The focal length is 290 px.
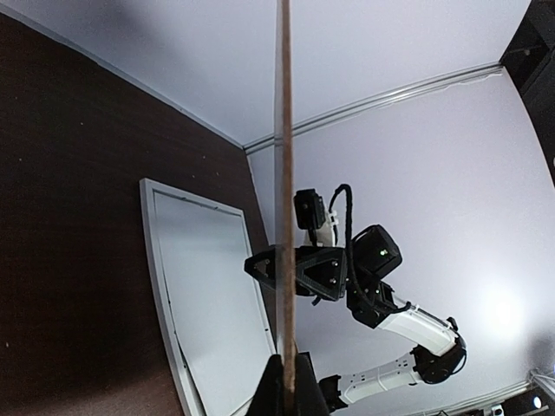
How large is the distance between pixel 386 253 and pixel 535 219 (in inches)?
27.00

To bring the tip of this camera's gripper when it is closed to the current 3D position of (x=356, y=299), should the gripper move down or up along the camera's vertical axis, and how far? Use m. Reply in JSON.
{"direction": "down", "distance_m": 0.077}

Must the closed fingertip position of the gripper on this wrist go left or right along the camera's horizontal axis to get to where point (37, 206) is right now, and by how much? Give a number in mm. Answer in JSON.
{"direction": "left", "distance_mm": 281}

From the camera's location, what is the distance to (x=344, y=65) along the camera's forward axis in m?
0.66

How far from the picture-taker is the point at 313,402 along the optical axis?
2.51 inches

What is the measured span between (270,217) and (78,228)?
65.7cm

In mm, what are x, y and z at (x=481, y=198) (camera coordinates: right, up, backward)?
(593, 56, -743)

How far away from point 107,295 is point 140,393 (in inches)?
5.24

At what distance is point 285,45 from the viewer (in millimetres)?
69

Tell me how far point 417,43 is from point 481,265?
0.65 meters

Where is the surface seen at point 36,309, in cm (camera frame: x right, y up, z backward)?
(-25.6, -9.6, -21.6)

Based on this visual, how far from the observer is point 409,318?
45.6cm

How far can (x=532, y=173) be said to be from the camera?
68.6cm

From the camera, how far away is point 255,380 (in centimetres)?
55.4

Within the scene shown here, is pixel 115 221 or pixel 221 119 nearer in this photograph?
pixel 115 221

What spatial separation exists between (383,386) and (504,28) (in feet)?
3.27

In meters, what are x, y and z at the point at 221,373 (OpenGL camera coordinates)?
(-0.113, -0.280, -0.464)

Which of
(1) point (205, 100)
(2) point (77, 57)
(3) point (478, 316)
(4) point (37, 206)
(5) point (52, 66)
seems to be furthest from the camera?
(3) point (478, 316)

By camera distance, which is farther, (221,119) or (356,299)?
(221,119)

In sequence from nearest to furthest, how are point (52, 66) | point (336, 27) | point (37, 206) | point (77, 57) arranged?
1. point (37, 206)
2. point (52, 66)
3. point (77, 57)
4. point (336, 27)

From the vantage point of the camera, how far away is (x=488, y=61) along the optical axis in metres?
0.71

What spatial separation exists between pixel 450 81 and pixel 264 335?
946mm

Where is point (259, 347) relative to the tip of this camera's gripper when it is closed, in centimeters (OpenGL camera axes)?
(-5.9, -24.6, -53.1)

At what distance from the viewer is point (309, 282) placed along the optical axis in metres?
0.32

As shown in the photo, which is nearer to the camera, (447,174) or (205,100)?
(205,100)

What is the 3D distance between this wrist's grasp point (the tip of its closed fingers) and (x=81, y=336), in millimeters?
294

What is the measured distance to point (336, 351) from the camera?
83.9 centimetres
